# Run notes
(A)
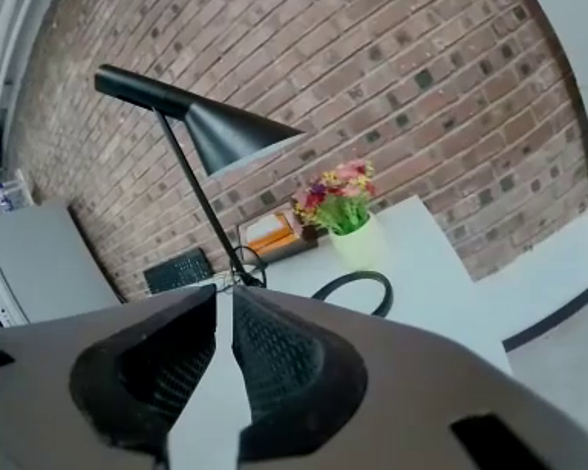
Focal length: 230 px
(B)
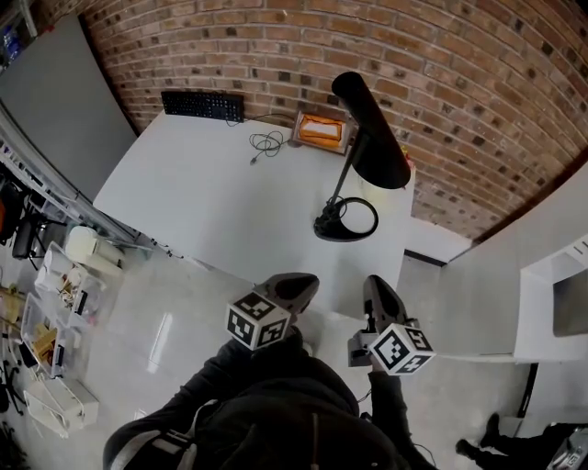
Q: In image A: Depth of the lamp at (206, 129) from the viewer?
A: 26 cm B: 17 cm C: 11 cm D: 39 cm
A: A
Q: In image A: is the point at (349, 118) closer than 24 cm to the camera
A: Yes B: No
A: B
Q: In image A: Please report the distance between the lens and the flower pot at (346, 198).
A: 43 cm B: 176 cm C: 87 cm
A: A
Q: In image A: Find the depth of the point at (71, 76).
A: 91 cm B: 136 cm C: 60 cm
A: C
